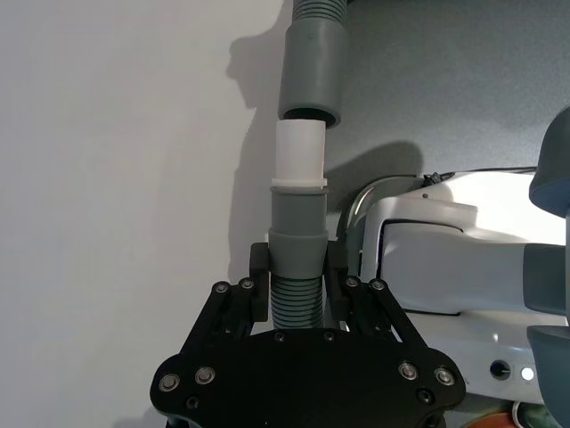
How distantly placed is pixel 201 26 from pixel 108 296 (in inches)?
8.06

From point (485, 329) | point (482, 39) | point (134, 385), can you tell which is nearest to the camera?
point (134, 385)

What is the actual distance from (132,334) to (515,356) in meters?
0.68

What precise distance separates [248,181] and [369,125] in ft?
2.80

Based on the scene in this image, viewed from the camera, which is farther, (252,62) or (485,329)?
(485,329)

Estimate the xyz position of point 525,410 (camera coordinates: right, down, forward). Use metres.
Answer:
(0.506, 0.409, 0.727)

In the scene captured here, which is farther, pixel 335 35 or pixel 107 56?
pixel 107 56

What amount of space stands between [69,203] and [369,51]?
101.1 cm

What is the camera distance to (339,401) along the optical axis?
0.10 meters

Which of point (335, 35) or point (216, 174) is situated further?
point (216, 174)

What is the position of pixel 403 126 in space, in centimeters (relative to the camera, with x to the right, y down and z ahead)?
(34.4, -25.8, 101.1)

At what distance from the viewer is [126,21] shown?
267 mm

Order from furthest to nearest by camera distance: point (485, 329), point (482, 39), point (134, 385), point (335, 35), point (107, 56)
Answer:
1. point (482, 39)
2. point (485, 329)
3. point (107, 56)
4. point (134, 385)
5. point (335, 35)

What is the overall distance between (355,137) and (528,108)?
0.51 meters

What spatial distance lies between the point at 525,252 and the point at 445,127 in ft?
1.86

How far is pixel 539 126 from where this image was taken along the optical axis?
39.40 inches

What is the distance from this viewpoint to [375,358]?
0.373 feet

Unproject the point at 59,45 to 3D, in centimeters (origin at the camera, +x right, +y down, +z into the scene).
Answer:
(-17.9, -13.5, 27.5)

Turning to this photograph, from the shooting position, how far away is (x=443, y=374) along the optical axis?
0.11 m

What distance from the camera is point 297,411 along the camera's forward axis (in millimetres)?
96

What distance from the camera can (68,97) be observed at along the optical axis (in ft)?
0.88

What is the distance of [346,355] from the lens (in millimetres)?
115

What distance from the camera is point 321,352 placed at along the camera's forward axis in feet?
0.38
